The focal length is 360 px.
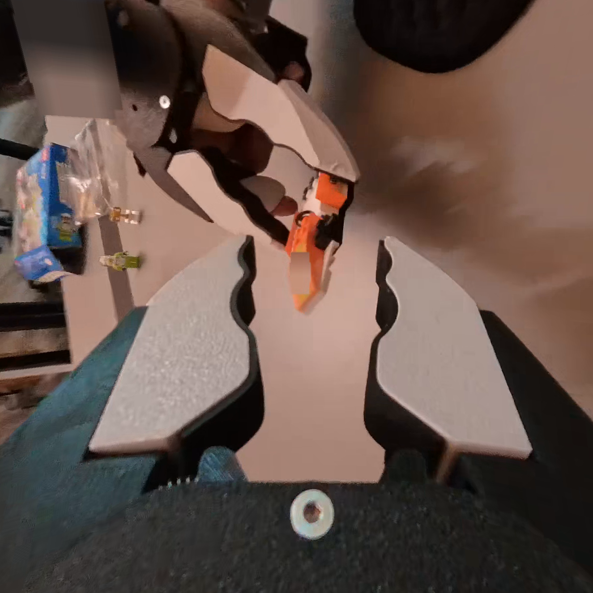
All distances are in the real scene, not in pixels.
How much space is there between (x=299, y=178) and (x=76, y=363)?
47.4cm

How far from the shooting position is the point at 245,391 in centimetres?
7.3

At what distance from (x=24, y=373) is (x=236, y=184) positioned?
7.500ft

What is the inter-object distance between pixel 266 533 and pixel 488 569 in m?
0.028

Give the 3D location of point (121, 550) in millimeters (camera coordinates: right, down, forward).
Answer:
(-22, 31, 50)

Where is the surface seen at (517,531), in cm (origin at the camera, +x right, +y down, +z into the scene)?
(3.0, 3.1, 4.9)

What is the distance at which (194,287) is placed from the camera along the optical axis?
100mm

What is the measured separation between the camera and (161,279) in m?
0.444

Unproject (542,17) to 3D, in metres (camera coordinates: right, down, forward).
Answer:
(0.150, -0.170, 0.196)

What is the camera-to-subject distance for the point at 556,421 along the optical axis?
0.066m

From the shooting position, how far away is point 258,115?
0.168 metres

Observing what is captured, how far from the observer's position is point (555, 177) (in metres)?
0.196

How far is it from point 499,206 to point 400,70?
12.8cm

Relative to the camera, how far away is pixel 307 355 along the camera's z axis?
31.1cm

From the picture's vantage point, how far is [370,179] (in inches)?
10.64

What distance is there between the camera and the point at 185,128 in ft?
0.658
